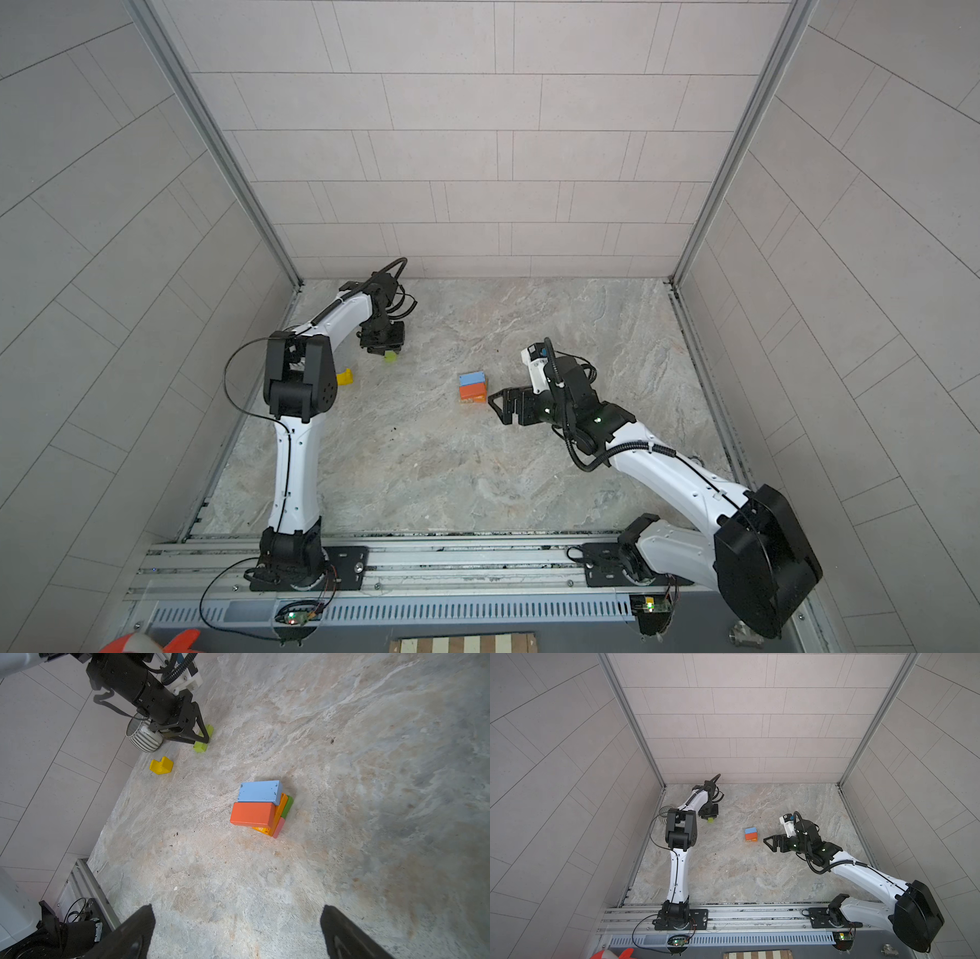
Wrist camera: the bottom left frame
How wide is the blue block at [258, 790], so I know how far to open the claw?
1.1 inches.
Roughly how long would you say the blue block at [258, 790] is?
2.5 inches.
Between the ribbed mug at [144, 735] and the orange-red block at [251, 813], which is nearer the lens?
The orange-red block.
